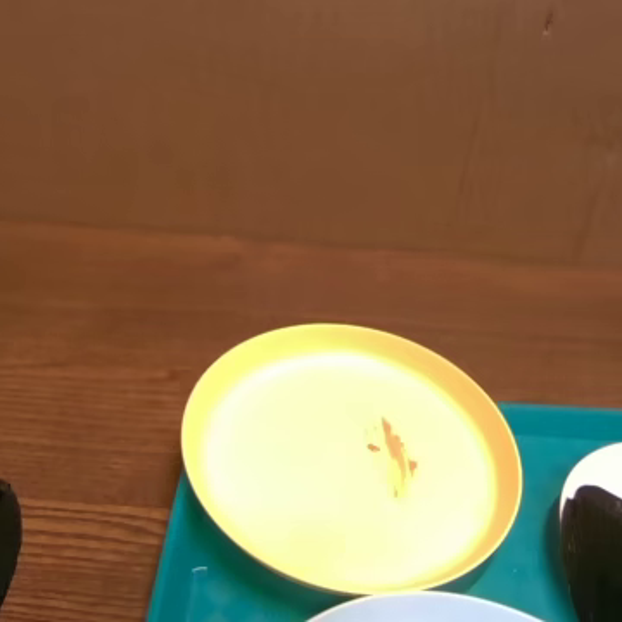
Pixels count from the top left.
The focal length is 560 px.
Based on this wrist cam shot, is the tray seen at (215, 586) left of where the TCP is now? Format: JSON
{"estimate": true}
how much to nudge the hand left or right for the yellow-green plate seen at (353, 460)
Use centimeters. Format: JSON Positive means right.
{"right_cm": 3.5}
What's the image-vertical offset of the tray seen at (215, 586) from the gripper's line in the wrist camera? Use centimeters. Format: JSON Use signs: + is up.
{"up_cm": -15.3}
